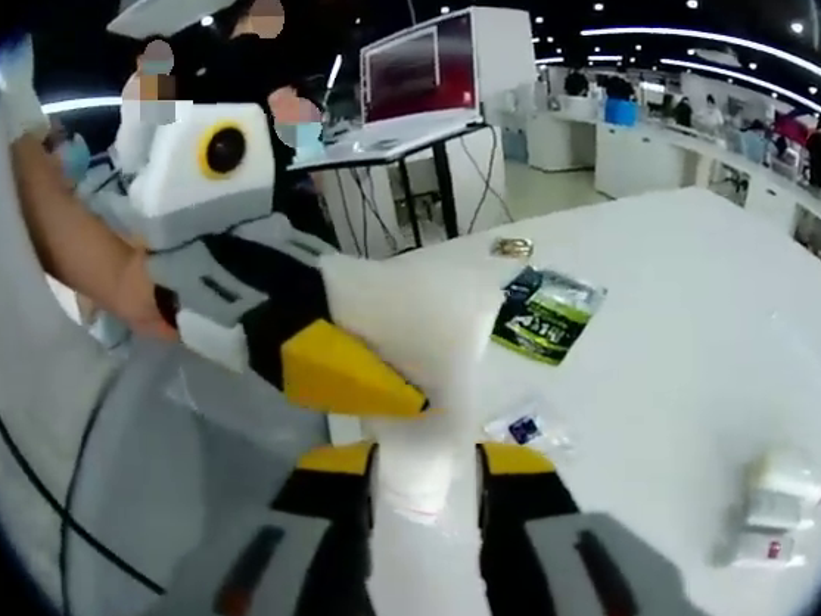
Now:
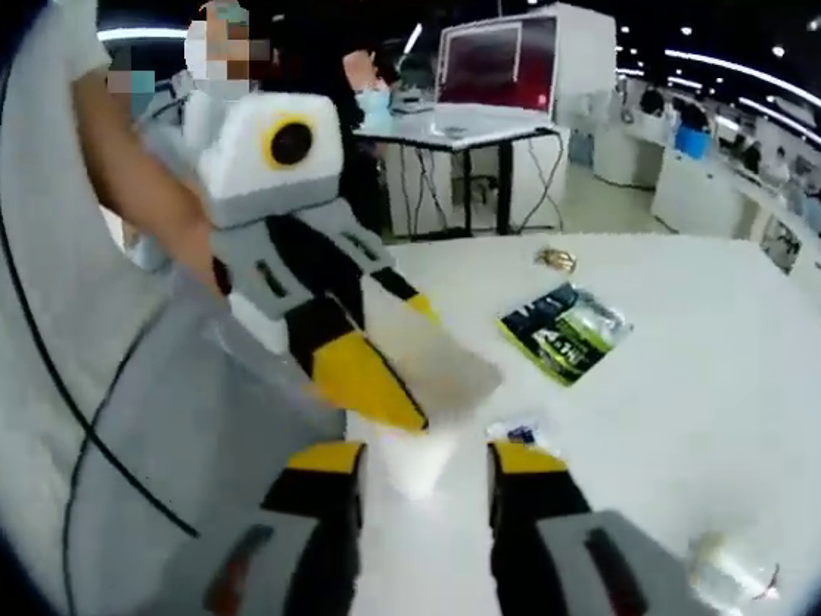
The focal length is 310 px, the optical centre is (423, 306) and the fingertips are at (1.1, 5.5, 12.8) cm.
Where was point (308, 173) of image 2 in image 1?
[244, 180]
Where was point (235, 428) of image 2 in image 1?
[217, 484]
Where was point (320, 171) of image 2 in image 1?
[255, 177]
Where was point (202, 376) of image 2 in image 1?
[172, 435]
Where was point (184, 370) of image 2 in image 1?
[152, 431]
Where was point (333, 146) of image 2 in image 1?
[266, 151]
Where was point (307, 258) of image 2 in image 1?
[256, 267]
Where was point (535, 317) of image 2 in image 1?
[505, 307]
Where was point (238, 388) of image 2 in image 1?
[212, 443]
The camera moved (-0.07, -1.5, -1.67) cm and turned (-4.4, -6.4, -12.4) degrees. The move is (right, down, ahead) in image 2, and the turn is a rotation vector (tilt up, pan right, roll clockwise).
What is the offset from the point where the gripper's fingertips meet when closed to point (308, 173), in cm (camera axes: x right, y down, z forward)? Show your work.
Match in image 1: (244, 180)
Lens distortion: too large to triangulate
Depth by eye ~ 13.9 cm
Right of the camera ~ -5.8 cm
Down from the camera ~ -6.7 cm
Offset = (right, down, depth) - fingertips = (-5.8, -6.7, 13.9) - (1.1, 5.5, 12.8) = (-6.9, -12.2, 1.1) cm
Is that point where the fingertips would close? no
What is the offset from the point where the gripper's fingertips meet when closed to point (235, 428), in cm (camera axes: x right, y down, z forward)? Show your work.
Match in image 1: (217, 484)
Lens distortion: too large to triangulate
Depth by eye ~ 20.1 cm
Right of the camera ~ -15.1 cm
Down from the camera ~ 9.8 cm
Offset = (right, down, depth) - fingertips = (-15.1, 9.8, 20.1) - (1.1, 5.5, 12.8) = (-16.2, 4.3, 7.3) cm
Is that point where the fingertips would close? no
